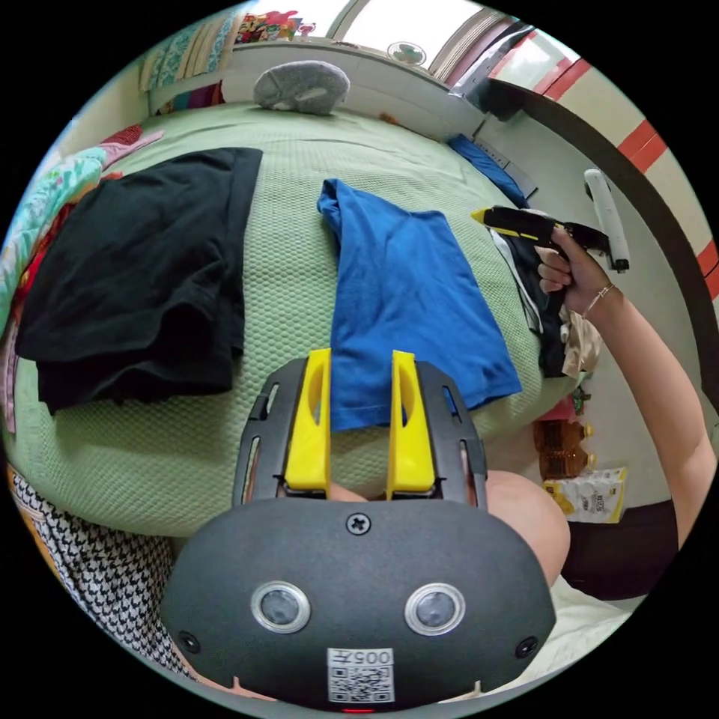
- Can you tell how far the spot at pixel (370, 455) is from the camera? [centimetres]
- About 23.4 centimetres.
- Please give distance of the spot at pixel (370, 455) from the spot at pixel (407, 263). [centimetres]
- About 29.1 centimetres.
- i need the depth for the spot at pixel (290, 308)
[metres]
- About 0.247 metres.
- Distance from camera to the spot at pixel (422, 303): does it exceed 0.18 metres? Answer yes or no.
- Yes.
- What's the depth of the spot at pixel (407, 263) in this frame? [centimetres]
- About 31.3 centimetres.
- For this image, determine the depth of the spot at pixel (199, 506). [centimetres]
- About 16.4 centimetres.
